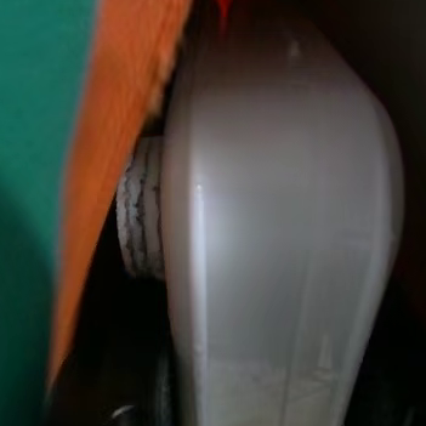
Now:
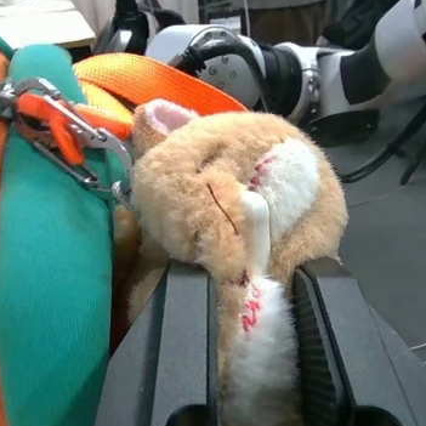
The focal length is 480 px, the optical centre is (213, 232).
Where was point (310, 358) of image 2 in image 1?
on the gripper
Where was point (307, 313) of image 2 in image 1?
on the gripper
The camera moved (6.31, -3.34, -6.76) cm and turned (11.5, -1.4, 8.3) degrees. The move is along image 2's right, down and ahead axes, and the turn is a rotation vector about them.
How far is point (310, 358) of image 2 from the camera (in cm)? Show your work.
In image 1: it moves with the camera, so can't triangulate
Depth by eye: about 7.7 cm
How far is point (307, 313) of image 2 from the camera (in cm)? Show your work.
In image 1: it moves with the camera, so can't triangulate
Depth by eye: about 8.0 cm
